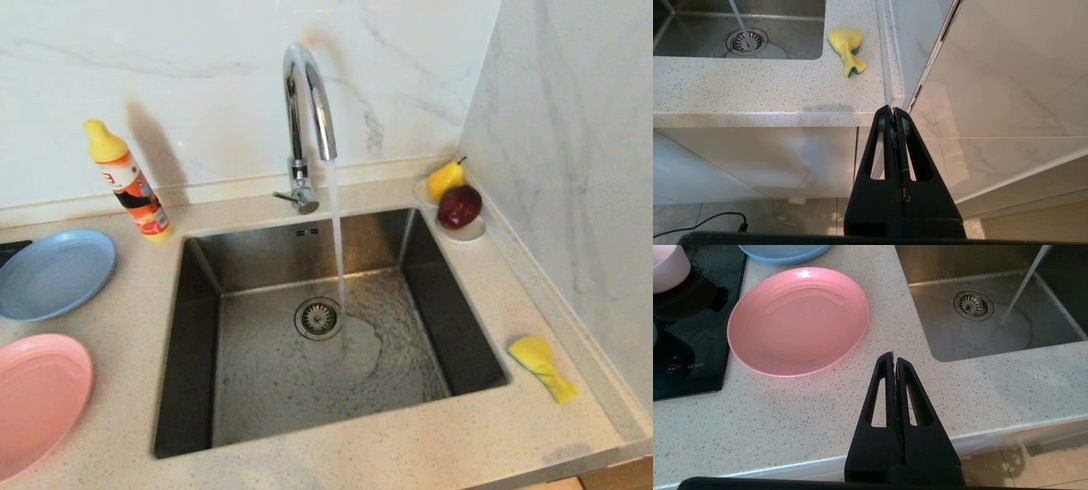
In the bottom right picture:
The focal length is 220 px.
the pink plate located at (x=797, y=320) depth: 34.6cm
the pink plate located at (x=797, y=320) - width: 20.4cm
